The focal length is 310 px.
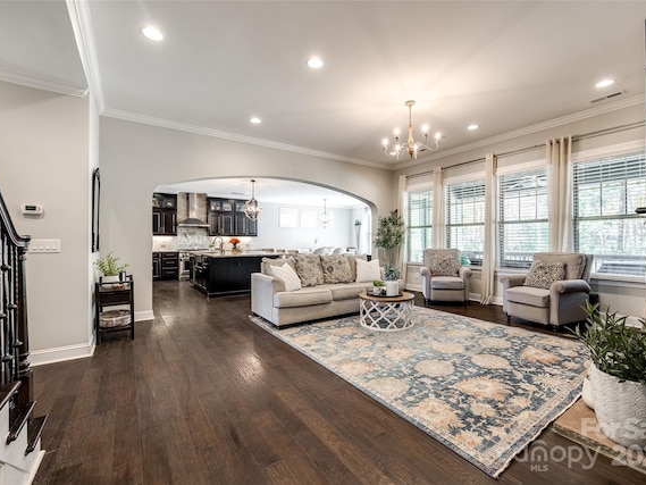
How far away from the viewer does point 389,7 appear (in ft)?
7.91

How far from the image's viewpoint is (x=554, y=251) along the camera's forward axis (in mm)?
4619

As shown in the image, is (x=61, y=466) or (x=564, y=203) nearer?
(x=61, y=466)

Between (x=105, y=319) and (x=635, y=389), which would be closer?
(x=635, y=389)

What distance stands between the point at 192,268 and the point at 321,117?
589cm

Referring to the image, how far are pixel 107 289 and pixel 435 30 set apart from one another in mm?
4388

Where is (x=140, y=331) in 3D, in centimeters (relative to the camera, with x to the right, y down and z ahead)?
(-235, 114, 406)

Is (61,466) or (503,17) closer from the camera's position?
(61,466)

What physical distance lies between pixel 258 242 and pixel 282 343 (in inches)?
335

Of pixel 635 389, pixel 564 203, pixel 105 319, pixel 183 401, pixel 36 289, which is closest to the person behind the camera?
pixel 635 389

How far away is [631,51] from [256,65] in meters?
3.75

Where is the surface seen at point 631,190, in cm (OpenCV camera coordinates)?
(422, -71, 403)

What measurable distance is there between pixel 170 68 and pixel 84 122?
1.03m

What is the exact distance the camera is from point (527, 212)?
16.8ft

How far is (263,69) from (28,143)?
7.71ft

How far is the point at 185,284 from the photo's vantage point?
8.67 m

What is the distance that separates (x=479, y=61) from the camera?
3.08 meters

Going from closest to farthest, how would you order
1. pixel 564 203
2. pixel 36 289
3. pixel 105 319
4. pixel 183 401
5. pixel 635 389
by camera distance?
1. pixel 635 389
2. pixel 183 401
3. pixel 36 289
4. pixel 105 319
5. pixel 564 203

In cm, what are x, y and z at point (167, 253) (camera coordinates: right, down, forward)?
(-476, 35, 965)

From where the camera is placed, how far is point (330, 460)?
64.6 inches

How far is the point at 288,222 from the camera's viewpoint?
1231 cm

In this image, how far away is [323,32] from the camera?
2719 mm

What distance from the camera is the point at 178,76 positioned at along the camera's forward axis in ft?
11.4
